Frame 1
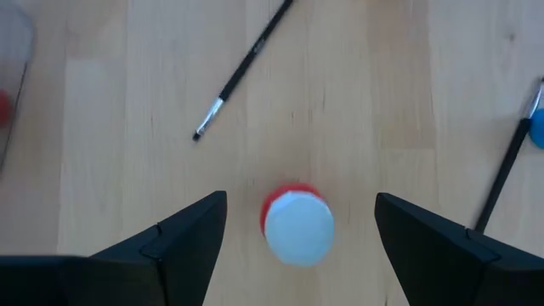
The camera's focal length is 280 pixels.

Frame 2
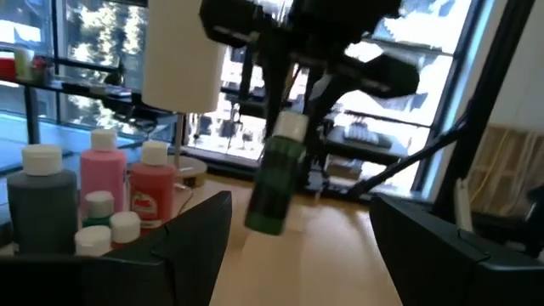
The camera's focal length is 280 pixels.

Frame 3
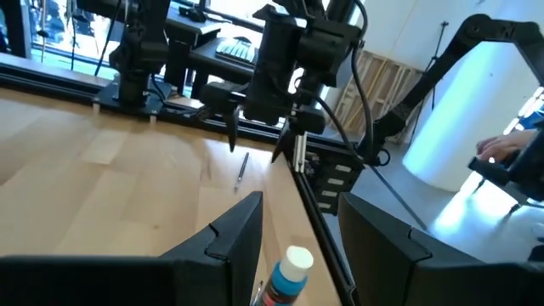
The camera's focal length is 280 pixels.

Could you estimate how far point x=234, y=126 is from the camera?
Approx. 43.0 cm.

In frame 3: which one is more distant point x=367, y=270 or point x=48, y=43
Point x=48, y=43.

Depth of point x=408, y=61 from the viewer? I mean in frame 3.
Approx. 336.7 cm.

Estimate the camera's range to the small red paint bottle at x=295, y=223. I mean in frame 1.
Approx. 10.4 cm.

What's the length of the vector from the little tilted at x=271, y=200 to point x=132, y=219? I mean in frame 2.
Approx. 17.8 cm.

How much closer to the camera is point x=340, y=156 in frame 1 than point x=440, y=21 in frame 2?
275.4 cm.

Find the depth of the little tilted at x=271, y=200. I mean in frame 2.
Approx. 18.4 cm.

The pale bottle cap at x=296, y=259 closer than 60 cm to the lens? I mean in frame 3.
Yep.

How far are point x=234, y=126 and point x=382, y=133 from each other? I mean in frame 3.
Approx. 44.2 cm.

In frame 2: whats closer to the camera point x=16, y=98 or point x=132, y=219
Point x=132, y=219.

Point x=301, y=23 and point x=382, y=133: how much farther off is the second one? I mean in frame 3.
Approx. 36.2 cm.

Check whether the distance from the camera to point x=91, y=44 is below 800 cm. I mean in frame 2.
Yep.

